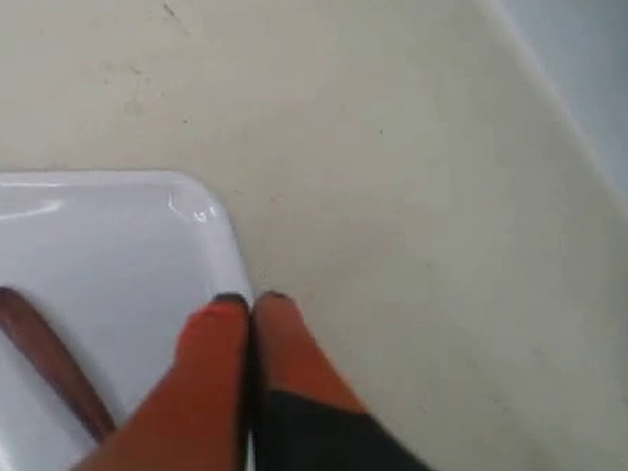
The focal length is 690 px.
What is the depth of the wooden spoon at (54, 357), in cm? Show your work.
Actual span ~ 1.3 cm
Opposite edges: (39, 371), (66, 348)
Span in pixels = sqrt((66 - 39)**2 + (371 - 348)**2) = 35 px
Depth = focal length * actual span / span in pixels = 690 * 1.3 / 35 = 25.6 cm
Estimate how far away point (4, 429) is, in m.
0.25
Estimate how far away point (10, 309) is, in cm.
26.4
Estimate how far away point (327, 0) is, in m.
0.53
